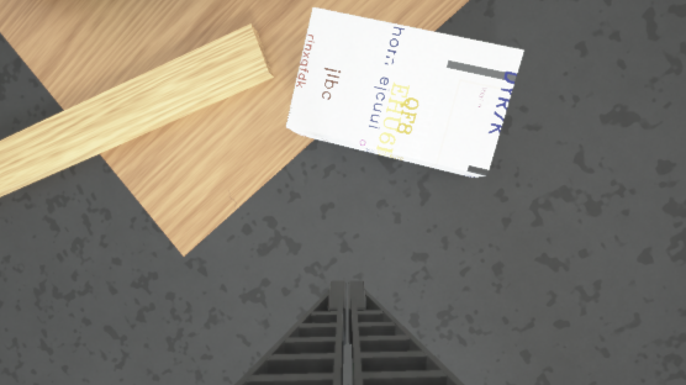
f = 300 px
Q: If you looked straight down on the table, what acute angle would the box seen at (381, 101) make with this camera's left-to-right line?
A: 14 deg
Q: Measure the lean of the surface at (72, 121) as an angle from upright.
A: 90 deg
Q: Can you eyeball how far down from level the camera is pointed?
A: 81 deg
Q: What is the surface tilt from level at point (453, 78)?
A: 0 deg
